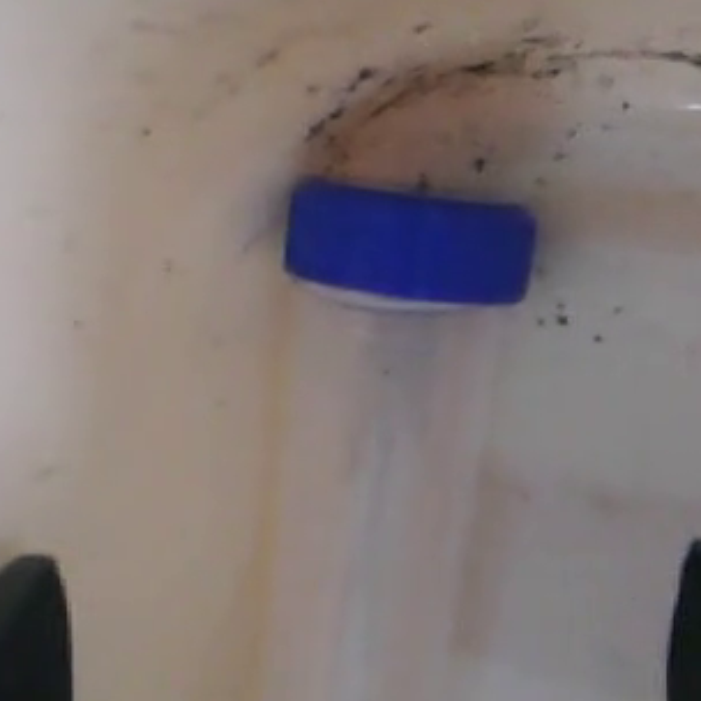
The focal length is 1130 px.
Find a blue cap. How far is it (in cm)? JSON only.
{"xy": [409, 243], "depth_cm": 14.4}
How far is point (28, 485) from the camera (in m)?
0.129
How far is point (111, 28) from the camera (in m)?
0.108
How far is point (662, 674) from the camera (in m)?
0.170
